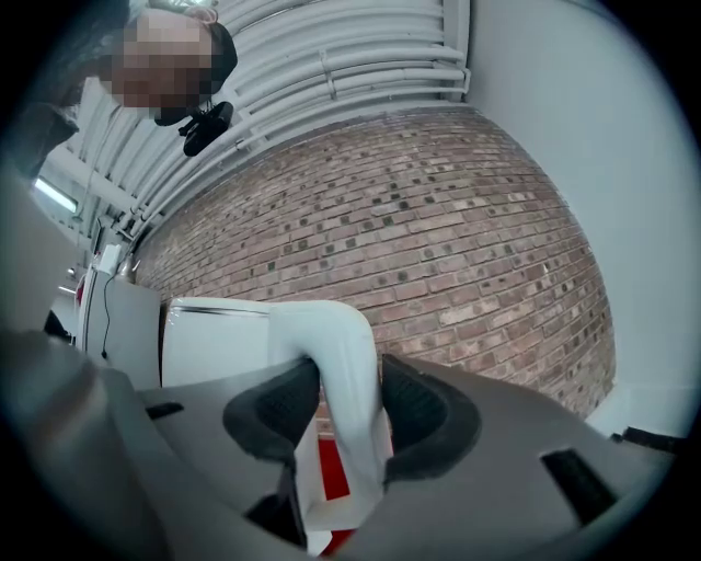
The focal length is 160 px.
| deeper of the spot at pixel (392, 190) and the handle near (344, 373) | spot at pixel (392, 190) |
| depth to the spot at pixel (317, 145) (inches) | 35.9 |
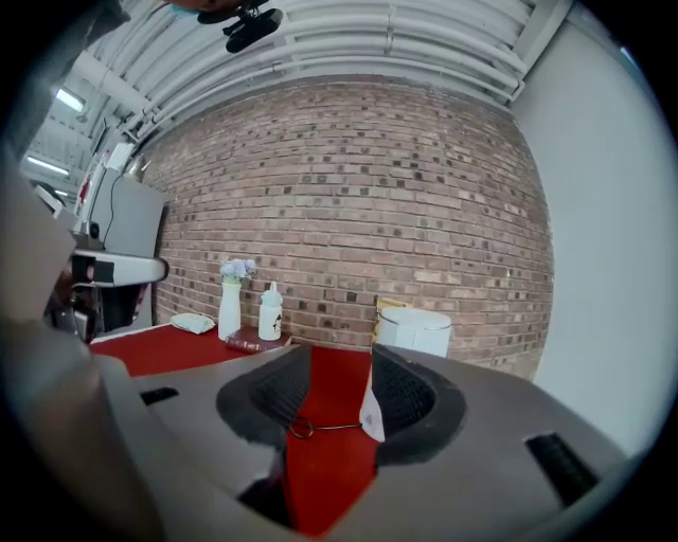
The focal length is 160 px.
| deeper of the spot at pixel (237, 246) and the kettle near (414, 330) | spot at pixel (237, 246) |
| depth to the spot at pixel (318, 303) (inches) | 26.3 |
